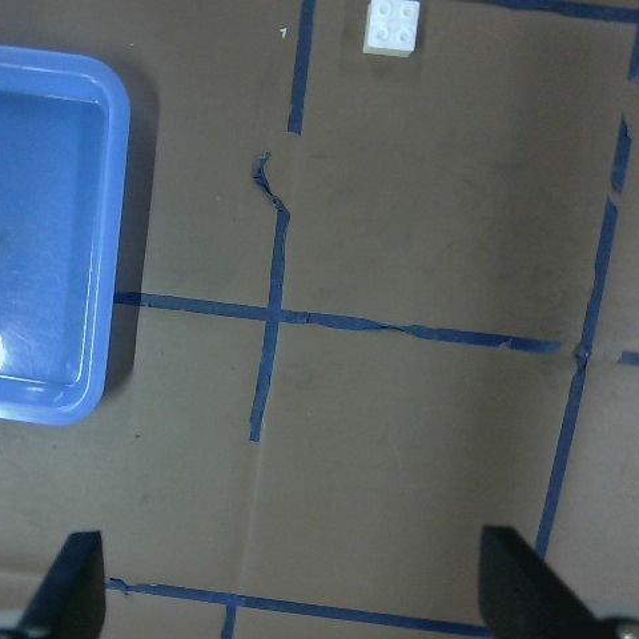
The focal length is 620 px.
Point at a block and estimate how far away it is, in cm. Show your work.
Location: (392, 39)
Edge pixels: (367, 24), (416, 29)
Apparent size = sqrt((416 - 367)^2 + (29 - 24)^2) = 49 px
Real size: about 3.4 cm
Depth = focal length * real size / apparent size = 620 * 3.4 / 49 = 43.0 cm
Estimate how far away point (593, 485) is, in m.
0.48
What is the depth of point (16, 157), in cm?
45.4
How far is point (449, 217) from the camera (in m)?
0.45
